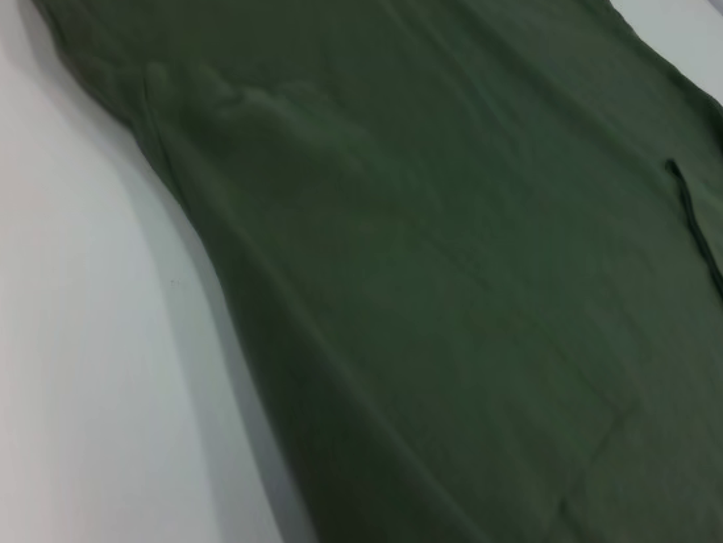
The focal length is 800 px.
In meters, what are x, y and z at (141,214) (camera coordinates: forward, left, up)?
(0.249, 0.068, 0.018)

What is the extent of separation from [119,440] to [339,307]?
0.297 feet

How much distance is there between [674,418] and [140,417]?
8.71 inches

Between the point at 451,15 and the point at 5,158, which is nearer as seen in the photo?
the point at 5,158

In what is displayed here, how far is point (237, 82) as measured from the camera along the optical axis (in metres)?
0.319

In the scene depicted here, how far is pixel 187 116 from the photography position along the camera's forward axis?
287 millimetres

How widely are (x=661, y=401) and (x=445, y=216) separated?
0.380 feet

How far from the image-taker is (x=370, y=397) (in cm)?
24.4

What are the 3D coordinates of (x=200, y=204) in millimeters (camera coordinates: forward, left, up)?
(261, 52, 22)

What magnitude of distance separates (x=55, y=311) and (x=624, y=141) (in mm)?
381

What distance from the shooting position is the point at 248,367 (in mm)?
232

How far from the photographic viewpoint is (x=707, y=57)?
2.549 feet

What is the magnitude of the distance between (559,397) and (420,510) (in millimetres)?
91

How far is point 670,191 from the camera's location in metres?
0.475

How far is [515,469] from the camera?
256 mm

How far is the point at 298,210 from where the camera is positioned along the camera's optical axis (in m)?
0.286

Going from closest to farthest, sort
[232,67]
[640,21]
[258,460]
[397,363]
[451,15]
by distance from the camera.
[258,460] < [397,363] < [232,67] < [451,15] < [640,21]

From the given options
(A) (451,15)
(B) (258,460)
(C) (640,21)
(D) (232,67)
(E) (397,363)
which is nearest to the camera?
(B) (258,460)

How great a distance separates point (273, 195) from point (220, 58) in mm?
75

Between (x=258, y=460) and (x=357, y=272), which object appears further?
(x=357, y=272)

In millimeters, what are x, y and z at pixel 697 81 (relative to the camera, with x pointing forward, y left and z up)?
(698, -287, 163)

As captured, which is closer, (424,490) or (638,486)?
(424,490)

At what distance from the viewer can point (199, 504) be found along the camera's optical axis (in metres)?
0.195
